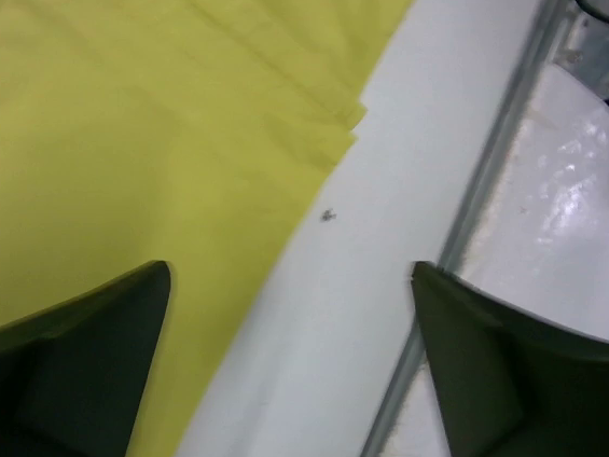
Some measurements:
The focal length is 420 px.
Looking at this photo, what's the depth of the yellow cloth at x=157, y=110, in inches?
Answer:
9.3
Relative to my fingertips, how far to the side is the yellow cloth at x=157, y=110, in inches?
Answer:
left: 3.0
